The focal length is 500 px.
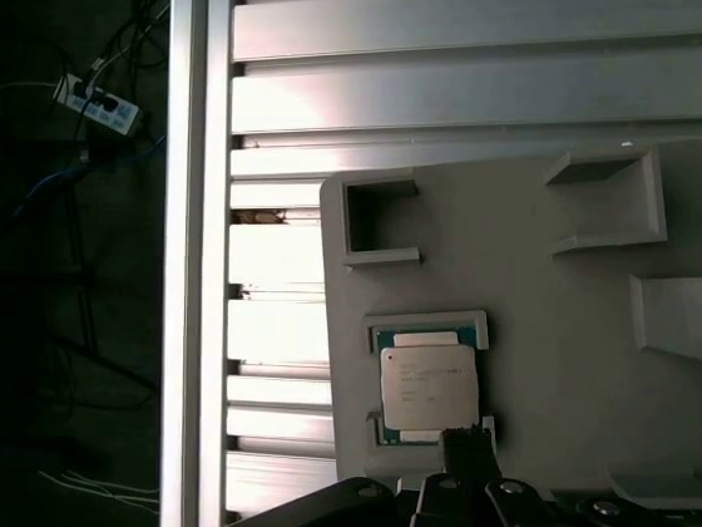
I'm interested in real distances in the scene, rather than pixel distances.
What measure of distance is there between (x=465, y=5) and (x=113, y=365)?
44.98 inches

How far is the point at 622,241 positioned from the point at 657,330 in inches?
1.86

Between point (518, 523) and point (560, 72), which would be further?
point (560, 72)

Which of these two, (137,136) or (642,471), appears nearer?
(642,471)

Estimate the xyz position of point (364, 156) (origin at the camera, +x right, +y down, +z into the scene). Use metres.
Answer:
(0.007, -0.055, 0.255)

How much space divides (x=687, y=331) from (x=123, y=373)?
46.20 inches

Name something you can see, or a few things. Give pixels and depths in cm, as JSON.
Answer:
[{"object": "cpu", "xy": [428, 385], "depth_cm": 22.5}]

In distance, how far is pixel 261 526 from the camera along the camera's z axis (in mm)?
93

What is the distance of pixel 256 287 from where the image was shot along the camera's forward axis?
263 millimetres

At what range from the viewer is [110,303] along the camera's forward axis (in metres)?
1.15

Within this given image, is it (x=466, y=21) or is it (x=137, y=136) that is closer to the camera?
(x=466, y=21)

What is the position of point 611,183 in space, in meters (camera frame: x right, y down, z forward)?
(0.118, -0.036, 0.229)

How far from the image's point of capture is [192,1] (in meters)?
0.27

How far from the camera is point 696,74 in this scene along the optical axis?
0.23m

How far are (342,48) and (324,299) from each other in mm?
131

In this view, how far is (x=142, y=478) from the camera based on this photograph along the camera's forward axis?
43.79 inches

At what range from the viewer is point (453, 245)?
0.784 ft

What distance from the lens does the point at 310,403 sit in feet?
0.84
